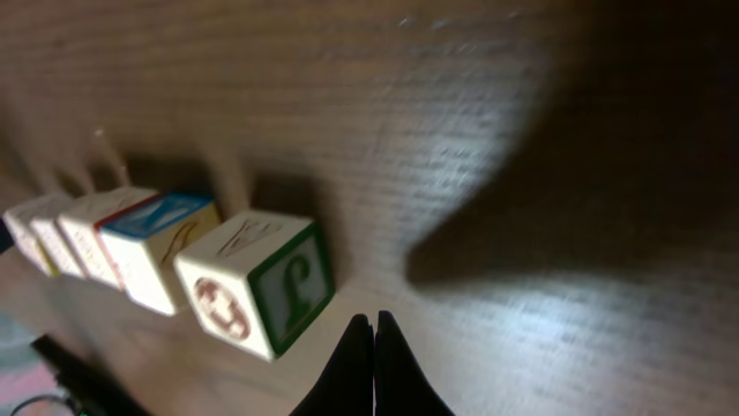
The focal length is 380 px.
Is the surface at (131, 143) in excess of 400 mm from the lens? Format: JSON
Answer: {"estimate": false}
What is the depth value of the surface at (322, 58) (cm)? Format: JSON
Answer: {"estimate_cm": 8.6}
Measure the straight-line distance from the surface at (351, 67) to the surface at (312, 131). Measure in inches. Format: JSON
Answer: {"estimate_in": 0.8}
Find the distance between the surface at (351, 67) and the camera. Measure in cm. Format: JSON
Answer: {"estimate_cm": 8.3}
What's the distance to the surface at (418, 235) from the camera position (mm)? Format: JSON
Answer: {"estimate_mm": 94}
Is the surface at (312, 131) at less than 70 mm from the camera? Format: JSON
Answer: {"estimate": false}
